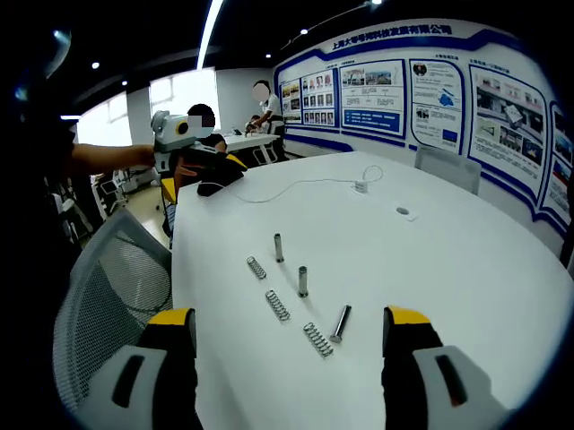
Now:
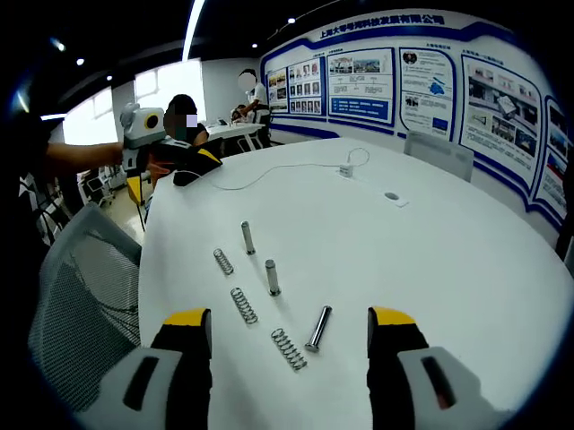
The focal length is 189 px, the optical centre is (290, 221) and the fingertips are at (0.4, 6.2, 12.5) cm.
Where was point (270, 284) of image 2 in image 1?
[300, 287]
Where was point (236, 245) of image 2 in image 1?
[266, 253]
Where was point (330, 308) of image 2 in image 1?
[350, 307]
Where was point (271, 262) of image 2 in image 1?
[303, 269]
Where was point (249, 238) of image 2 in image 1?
[280, 248]
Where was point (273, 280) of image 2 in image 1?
[304, 284]
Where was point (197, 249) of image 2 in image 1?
[229, 256]
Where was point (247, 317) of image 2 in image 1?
[280, 315]
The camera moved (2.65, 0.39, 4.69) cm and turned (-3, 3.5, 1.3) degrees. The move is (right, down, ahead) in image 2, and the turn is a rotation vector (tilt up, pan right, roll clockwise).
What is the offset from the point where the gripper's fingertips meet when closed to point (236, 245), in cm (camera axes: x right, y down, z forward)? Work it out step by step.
Same point in image 1: (266, 253)
Lens distortion: too large to triangulate
Depth ≈ 32.2 cm
Right of the camera ≈ -9.5 cm
Down from the camera ≈ 4.2 cm
Offset = (right, down, depth) − fingertips = (-9.5, 4.2, 32.2) − (0.4, 6.2, 12.5) = (-9.9, -2.0, 19.7) cm
Would the fingertips close on that exact spot? no
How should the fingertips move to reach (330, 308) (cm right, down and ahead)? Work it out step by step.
Same point in image 1: (350, 307)
Lens distortion: too large to triangulate
Depth ≈ 20.7 cm
Right of the camera ≈ 4.8 cm
Down from the camera ≈ 10.5 cm
Offset = (right, down, depth) − fingertips = (4.8, 10.5, 20.7) − (0.4, 6.2, 12.5) = (4.4, 4.3, 8.2) cm
Would the fingertips close on that exact spot? no
